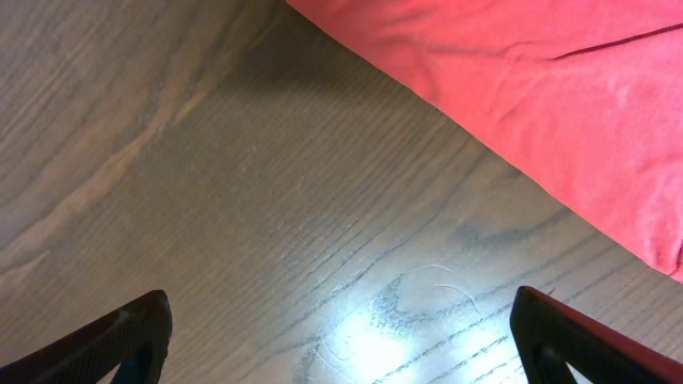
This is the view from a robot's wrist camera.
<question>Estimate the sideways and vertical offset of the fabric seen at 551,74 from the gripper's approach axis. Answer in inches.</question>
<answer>The gripper should go 5.1 in to the right and 1.9 in up.</answer>
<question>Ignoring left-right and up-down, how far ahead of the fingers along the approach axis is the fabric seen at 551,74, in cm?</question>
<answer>Roughly 15.0 cm ahead of the tips.</answer>
